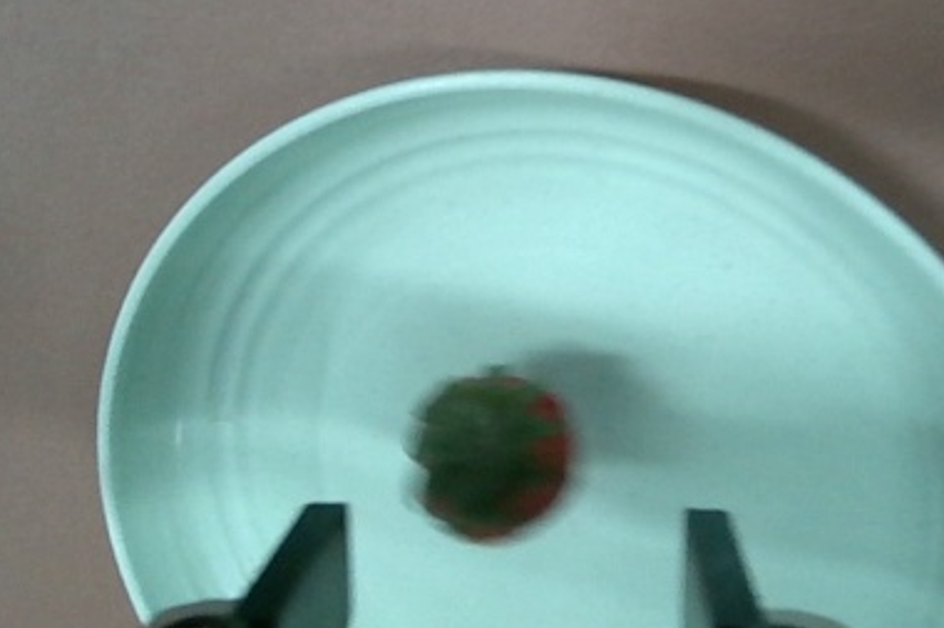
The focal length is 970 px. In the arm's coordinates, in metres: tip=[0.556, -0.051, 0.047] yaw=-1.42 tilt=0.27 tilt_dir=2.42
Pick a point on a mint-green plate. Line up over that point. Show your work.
Mint-green plate: at (761, 353)
Spot straight below the gripper: (547, 512)
Error right in the image ≈ 0.041 m
Error up in the image ≈ 0.027 m
Image right, in the arm's axes = (cos(yaw), sin(yaw)) = (cos(-1.42), sin(-1.42)) = (0.150, -0.989)
Image up, in the arm's axes = (-sin(yaw), cos(yaw)) = (0.989, 0.150)
Move = error right × image right + error up × image up = 0.041 × (0.150, -0.989) + 0.027 × (0.989, 0.150) = (0.033, -0.036) m
Goal = tip + move = (0.556, -0.051) + (0.033, -0.036) = (0.589, -0.087) m
Distance to move = √(0.033² + (-0.036)²) = 0.049 m
Already lined up (within 0.02 m)? 0.049 ≥ 0.02, so no
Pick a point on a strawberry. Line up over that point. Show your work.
Strawberry: at (493, 450)
Spot straight below the gripper: (547, 512)
Error right in the image ≈ -0.009 m
Error up in the image ≈ 0.014 m
Image right, in the arm's axes = (cos(yaw), sin(yaw)) = (cos(-1.42), sin(-1.42)) = (0.150, -0.989)
Image up, in the arm's axes = (-sin(yaw), cos(yaw)) = (0.989, 0.150)
Move = error right × image right + error up × image up = -0.009 × (0.150, -0.989) + 0.014 × (0.989, 0.150) = (0.012, 0.011) m
Goal = tip + move = (0.556, -0.051) + (0.012, 0.011) = (0.568, -0.040) m
Distance to move = √(0.012² + 0.011²) = 0.016 m
Already lined up (within 0.02 m)? 0.016 < 0.02, so yes
